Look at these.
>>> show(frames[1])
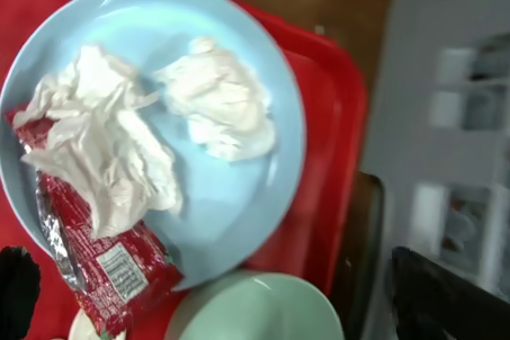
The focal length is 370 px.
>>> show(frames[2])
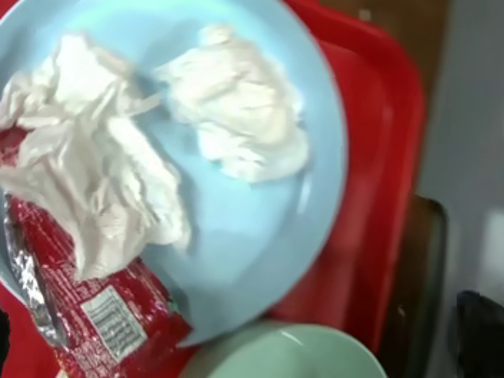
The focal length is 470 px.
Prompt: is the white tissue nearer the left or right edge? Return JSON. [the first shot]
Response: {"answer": "left"}

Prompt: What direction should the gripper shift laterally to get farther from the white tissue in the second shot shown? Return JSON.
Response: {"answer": "right"}

